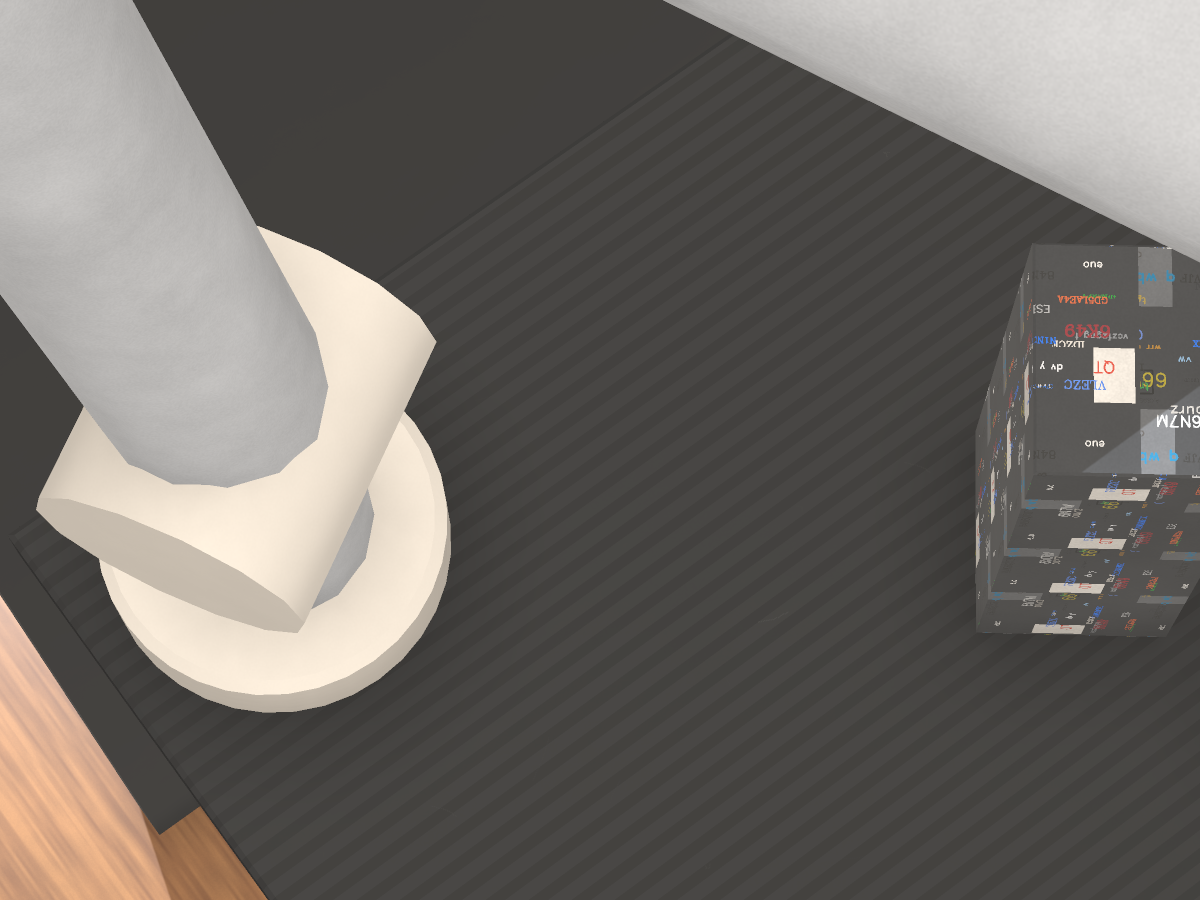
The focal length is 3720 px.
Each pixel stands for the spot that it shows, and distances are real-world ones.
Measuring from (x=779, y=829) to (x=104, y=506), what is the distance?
0.284 metres

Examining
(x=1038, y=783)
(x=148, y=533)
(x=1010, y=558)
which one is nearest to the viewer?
(x=148, y=533)

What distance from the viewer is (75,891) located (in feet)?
6.872

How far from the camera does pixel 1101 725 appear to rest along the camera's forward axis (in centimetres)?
126.9

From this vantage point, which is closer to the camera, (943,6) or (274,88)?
(943,6)

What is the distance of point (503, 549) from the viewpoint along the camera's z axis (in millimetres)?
1289

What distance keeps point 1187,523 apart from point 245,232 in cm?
31.4

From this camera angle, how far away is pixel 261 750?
126.9cm

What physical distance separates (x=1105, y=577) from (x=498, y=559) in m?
0.216

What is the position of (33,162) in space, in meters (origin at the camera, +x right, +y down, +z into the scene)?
(-0.135, -0.068, 0.886)

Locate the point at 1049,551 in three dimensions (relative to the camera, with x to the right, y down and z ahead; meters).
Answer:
(0.142, 0.032, 1.174)

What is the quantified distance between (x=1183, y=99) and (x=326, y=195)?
0.886 m

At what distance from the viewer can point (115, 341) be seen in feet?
3.247

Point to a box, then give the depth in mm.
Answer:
(1092, 446), 1094 mm

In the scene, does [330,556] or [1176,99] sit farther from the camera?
[330,556]

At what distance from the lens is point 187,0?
3.958ft

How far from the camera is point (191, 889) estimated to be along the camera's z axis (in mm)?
2094

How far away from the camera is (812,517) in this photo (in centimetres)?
129.1
